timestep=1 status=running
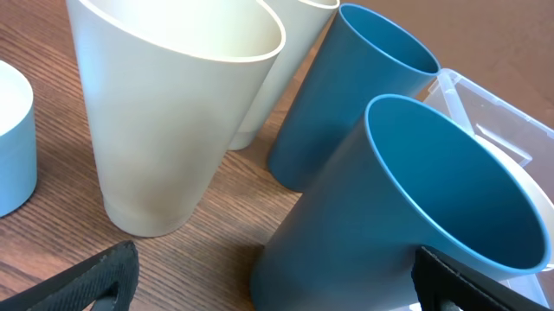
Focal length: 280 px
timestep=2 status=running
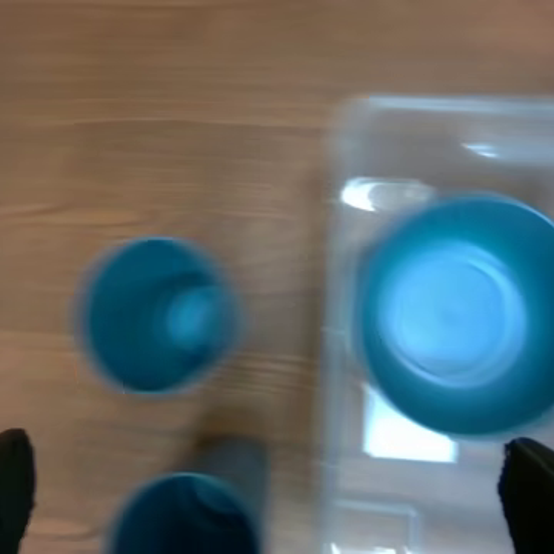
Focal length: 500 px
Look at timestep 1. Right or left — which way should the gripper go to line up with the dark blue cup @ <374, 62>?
Right

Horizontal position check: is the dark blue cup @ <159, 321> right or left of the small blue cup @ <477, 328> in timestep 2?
Left

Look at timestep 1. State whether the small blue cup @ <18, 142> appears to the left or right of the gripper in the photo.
Left

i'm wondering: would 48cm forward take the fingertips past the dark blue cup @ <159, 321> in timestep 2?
Yes

